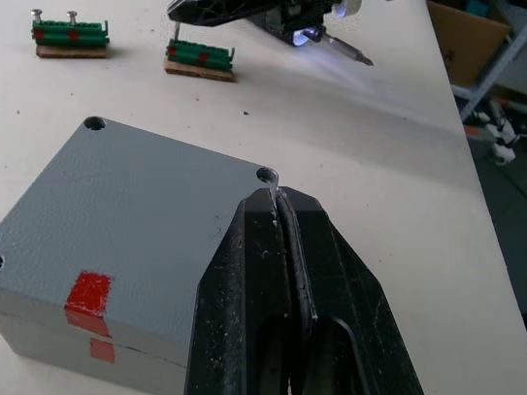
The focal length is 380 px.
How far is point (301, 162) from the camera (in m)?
0.233
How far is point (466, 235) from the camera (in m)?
0.223
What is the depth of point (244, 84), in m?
0.276
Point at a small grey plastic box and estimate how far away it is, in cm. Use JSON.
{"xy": [112, 238], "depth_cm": 11.3}
